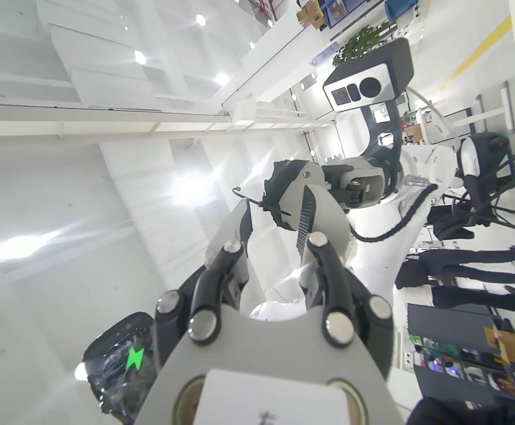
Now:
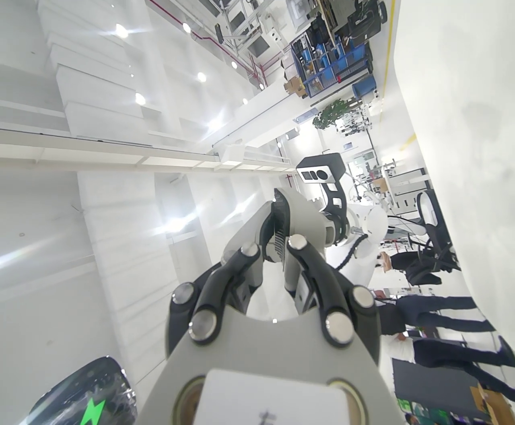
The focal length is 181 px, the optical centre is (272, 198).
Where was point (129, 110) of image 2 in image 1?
[132, 72]
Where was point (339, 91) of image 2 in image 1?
[367, 14]
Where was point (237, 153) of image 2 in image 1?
[249, 111]
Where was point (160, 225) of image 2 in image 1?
[183, 191]
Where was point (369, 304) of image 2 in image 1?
on the gripper
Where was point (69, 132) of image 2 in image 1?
[81, 102]
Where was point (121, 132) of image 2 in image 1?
[128, 97]
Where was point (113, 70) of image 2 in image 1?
[105, 24]
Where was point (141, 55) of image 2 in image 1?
[131, 0]
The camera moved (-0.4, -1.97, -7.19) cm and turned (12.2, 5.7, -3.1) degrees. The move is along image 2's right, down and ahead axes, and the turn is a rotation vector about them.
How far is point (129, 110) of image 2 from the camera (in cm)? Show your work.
Match in image 1: (132, 72)
Lens distortion: small
Corrected for the turn = (132, 72) rotated by (-12.2, -5.7, 3.1) degrees = (127, 108)
Shift in x = 127 - 129 = -2 px, too small to triangulate
Depth: about 377.2 cm
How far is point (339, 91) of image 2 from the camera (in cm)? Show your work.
Match in image 1: (367, 14)
Lens distortion: small
Corrected for the turn = (367, 14) rotated by (-12.2, -5.7, 3.1) degrees = (339, 88)
Shift in y = 88 - 91 = -3 px, too small to triangulate
Depth: about 455.2 cm
